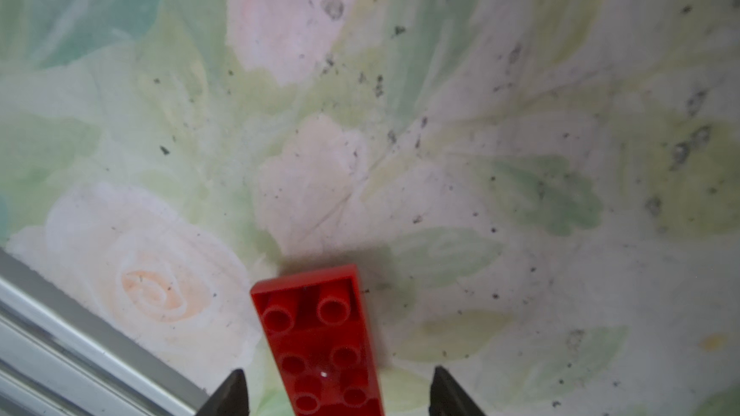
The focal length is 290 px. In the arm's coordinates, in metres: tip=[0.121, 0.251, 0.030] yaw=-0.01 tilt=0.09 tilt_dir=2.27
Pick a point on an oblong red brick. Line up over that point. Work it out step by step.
Oblong red brick: pixel (313, 317)
Going straight down, the gripper lands at: (335, 383)
Offset right in the picture ≈ -0.006 m
Offset up in the picture ≈ 0.025 m
Picture right, in the arm's axes = (cos(yaw), sin(yaw)) = (cos(-0.01), sin(-0.01)) = (1.000, -0.010)
Picture up, in the arm's axes = (-sin(yaw), cos(yaw)) = (0.010, 1.000)
Move = offset right × picture right + offset up × picture up = -0.006 × (1.000, -0.010) + 0.025 × (0.010, 1.000) = (-0.006, 0.025) m
Target = tip + move = (0.121, 0.251) + (-0.006, 0.025) = (0.115, 0.276) m
Distance to move = √((-0.006)² + 0.025²) = 0.026 m
Lined up already (within 0.02 m)? 0.026 ≥ 0.02, so no
